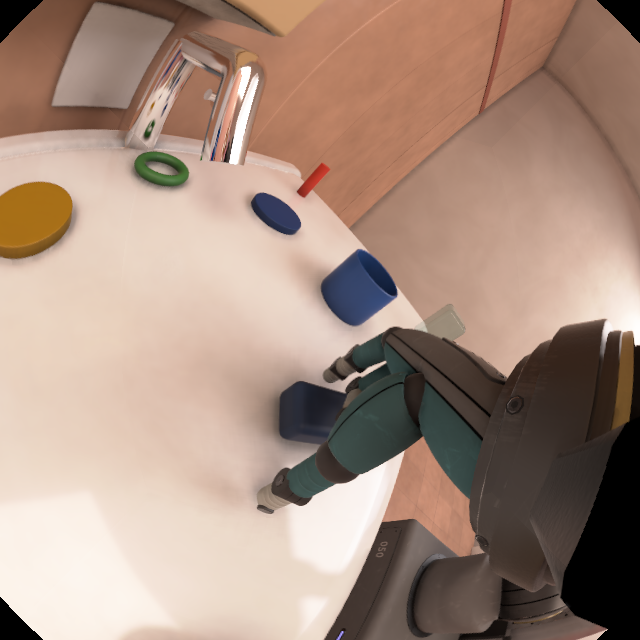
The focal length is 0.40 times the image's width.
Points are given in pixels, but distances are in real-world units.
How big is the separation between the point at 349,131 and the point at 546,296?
160.6 cm

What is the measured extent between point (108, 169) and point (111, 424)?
221mm

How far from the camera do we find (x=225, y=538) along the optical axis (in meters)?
0.085

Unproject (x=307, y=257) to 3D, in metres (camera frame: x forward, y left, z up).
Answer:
(0.296, 0.015, 0.074)

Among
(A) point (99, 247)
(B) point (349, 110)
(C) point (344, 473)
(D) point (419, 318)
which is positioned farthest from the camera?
(B) point (349, 110)

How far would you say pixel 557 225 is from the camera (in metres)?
1.047

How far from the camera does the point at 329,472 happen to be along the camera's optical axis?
7.9 cm

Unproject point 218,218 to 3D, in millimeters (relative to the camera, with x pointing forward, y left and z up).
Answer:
(222, 99, 99)

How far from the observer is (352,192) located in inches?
44.79

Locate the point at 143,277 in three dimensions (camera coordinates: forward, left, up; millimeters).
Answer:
(135, 113, 27)

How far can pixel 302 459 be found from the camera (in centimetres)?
14.4

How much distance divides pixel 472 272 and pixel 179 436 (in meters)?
1.750

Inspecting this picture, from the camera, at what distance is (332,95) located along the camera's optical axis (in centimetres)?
44.1

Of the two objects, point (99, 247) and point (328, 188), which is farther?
point (328, 188)

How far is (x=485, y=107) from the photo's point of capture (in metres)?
0.968

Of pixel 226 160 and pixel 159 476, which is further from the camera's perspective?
pixel 226 160

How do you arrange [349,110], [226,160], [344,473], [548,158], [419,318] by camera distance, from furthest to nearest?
1. [548,158]
2. [349,110]
3. [419,318]
4. [226,160]
5. [344,473]

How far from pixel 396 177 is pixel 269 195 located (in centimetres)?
136.4

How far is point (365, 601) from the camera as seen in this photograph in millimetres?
168

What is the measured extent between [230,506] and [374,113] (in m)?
0.920

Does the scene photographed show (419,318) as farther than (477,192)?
No

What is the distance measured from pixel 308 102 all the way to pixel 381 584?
859mm

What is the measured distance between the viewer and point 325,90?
0.414 metres
